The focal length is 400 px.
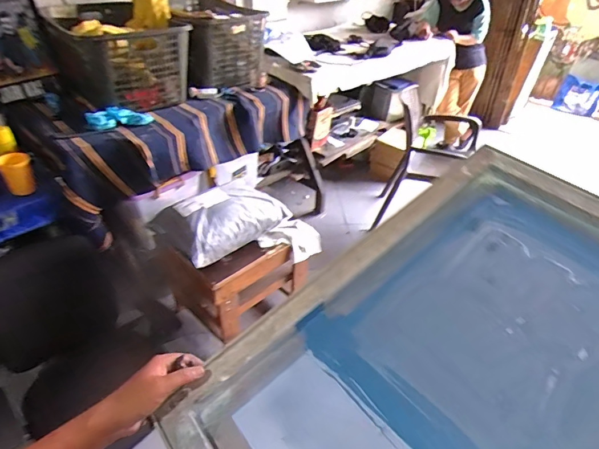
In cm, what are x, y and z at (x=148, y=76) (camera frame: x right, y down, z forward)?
(-56.1, -55.3, 148.4)

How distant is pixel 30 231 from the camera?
1.391 m

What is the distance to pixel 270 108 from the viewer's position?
1833mm

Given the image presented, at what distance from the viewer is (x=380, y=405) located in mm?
490

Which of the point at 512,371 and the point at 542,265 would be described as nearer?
the point at 512,371

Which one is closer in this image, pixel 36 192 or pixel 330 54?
pixel 36 192

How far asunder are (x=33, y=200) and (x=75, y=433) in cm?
112.5

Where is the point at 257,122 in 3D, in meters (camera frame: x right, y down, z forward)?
(-0.187, -0.457, 1.778)

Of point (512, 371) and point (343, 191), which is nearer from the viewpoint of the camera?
point (512, 371)

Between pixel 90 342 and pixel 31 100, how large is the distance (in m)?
0.990

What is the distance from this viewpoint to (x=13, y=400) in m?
1.531

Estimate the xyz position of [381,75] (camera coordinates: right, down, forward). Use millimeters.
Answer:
(492, -891, 2380)

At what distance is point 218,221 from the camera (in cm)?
144.8

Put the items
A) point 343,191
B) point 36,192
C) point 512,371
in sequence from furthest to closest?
point 343,191, point 36,192, point 512,371

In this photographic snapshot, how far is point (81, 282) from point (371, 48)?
6.328 ft

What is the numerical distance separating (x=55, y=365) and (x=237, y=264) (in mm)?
830

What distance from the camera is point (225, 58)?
1695 millimetres

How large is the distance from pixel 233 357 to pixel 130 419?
13.5 centimetres

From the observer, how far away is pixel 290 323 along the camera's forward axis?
548 mm

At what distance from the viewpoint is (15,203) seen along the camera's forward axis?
4.304ft

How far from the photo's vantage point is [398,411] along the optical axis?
48.0 cm

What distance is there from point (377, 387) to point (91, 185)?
133.8 centimetres

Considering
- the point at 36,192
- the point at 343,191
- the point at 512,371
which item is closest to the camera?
the point at 512,371
